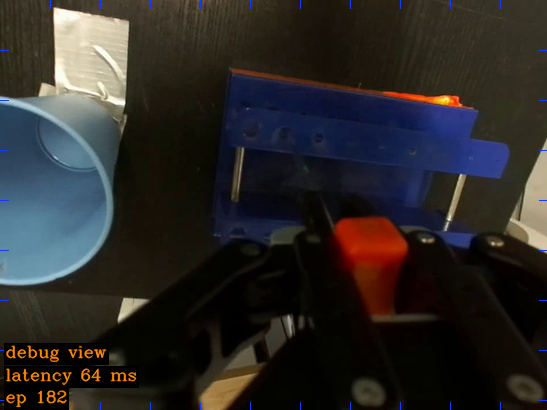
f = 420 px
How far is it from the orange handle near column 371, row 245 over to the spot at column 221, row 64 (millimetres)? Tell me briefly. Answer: About 229 millimeters apart.
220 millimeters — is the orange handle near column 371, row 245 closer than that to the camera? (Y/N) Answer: Y
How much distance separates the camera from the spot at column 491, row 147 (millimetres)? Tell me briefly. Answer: About 267 millimeters.
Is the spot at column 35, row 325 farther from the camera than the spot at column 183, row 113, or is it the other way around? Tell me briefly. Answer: The spot at column 35, row 325 is further away.
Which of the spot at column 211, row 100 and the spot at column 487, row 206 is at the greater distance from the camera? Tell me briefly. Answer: Looks like the spot at column 487, row 206.
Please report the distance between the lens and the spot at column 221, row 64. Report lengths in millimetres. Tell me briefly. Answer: I'd estimate 310 millimeters.
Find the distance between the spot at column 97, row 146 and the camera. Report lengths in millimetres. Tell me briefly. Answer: I'd say 199 millimeters.
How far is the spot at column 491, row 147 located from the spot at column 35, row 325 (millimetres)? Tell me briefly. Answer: ~1486 millimeters
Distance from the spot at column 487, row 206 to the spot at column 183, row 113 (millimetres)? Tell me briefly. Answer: I get 277 millimeters.
